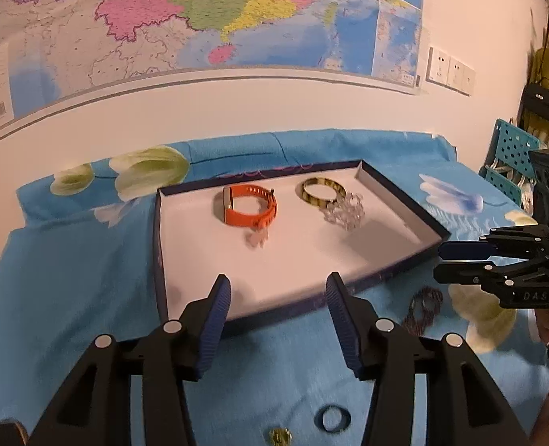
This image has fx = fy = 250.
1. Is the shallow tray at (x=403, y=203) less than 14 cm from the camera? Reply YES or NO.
NO
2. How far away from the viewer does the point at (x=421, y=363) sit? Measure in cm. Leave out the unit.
6.1
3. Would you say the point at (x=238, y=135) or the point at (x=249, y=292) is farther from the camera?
point at (x=238, y=135)
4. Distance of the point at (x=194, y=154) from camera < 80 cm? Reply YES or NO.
YES
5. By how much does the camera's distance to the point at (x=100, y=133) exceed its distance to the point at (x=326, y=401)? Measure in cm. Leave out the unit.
14.8
